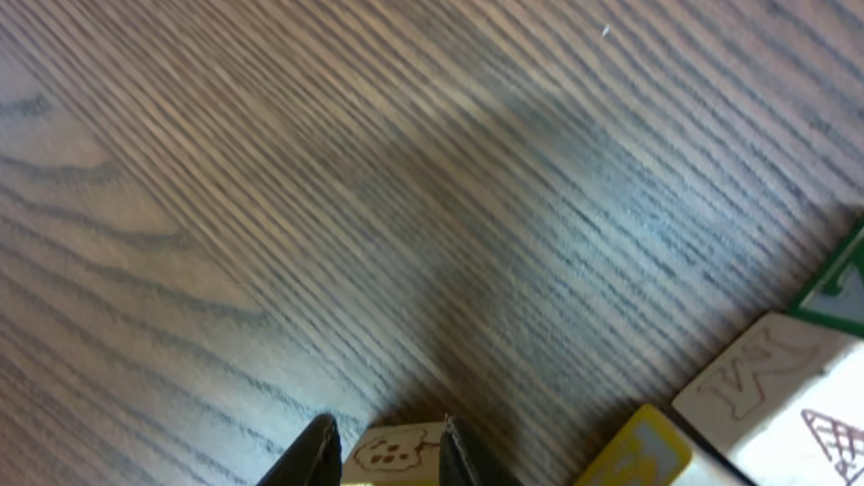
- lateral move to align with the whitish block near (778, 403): Right 7.0 cm
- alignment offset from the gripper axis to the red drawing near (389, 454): Right 0.1 cm; down 1.8 cm
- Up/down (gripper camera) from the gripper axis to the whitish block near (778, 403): Up
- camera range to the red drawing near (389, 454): 11.5 cm
